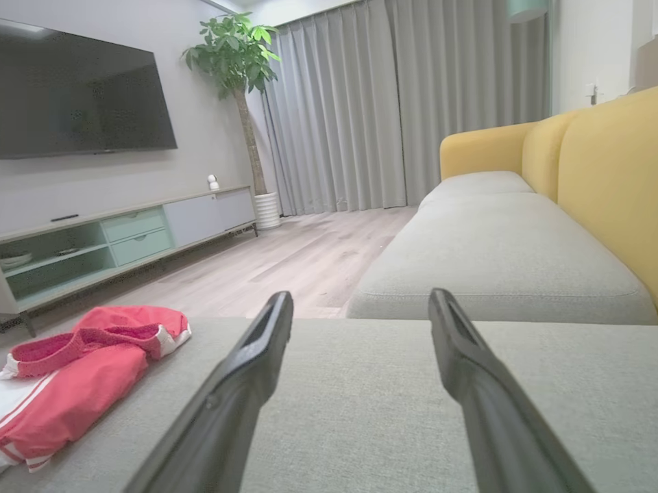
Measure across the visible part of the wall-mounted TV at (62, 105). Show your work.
Actual size ≈ 75.9 cm
Edge pixels: (58, 31), (66, 154)
Apparent size = √((66 − 58)² + (154 − 31)²) = 123 px
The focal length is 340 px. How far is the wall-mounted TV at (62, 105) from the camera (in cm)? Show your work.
Depth = focal length × actual size / apparent size = 340 × 75.9 / 123 = 209.8 cm
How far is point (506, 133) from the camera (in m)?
2.546
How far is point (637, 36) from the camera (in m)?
1.334
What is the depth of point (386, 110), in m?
3.609
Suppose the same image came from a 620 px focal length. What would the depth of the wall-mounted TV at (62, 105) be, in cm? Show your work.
Depth = focal length × actual size / apparent size = 620 × 75.9 / 123 = 382.6 cm
